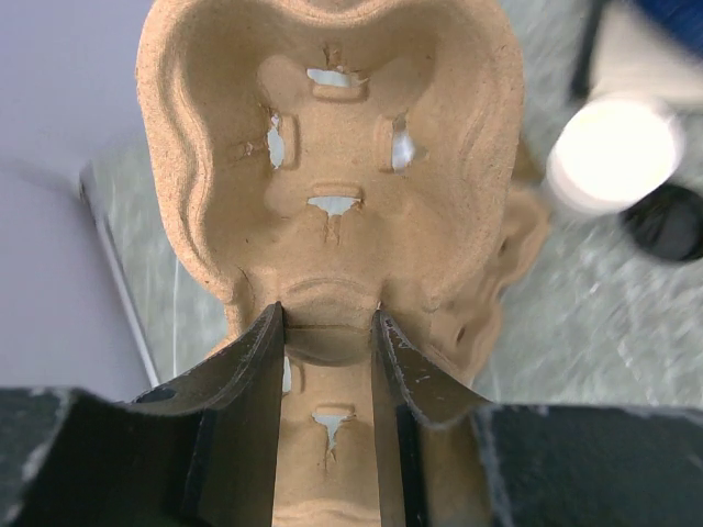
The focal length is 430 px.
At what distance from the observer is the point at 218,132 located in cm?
13.4

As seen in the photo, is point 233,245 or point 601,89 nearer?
point 233,245

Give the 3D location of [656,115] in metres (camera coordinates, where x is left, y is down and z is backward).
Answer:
(-0.255, -0.125, -0.354)

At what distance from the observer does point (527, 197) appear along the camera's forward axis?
17.28 inches

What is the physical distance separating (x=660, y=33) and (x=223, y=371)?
1.960ft

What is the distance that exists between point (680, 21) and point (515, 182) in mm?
231

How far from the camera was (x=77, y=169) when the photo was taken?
608 millimetres

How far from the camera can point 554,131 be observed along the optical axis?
0.510 metres

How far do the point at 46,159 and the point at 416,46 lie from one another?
0.612 m

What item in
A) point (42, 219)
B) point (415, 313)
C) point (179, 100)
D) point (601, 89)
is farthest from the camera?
point (42, 219)

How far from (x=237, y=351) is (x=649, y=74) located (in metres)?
0.564

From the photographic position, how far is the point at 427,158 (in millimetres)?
143

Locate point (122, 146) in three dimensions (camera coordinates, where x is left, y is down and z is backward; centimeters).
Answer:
(32.6, -17.2, -61.1)

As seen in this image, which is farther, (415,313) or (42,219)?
(42,219)

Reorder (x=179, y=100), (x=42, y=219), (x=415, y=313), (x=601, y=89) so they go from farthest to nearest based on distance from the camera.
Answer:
1. (x=42, y=219)
2. (x=601, y=89)
3. (x=415, y=313)
4. (x=179, y=100)

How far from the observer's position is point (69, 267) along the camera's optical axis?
1.771 feet

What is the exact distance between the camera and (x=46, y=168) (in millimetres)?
576

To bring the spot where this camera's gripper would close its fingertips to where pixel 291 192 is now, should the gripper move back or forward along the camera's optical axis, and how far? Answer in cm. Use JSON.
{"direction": "forward", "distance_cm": 2.0}

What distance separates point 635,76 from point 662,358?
31.0cm

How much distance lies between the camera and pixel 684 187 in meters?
0.459

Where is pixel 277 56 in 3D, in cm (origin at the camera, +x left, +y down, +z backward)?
(2.4, -7.0, -14.2)

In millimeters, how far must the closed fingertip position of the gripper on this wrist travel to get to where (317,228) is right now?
36

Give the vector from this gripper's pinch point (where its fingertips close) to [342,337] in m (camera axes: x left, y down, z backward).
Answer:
(-0.003, 0.008, -0.005)

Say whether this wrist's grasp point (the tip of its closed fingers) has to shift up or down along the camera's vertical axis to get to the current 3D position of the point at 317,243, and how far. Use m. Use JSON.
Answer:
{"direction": "up", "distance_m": 0.026}

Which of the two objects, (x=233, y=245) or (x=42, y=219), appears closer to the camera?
(x=233, y=245)

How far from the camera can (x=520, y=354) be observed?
47.4cm

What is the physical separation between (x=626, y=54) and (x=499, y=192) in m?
0.490
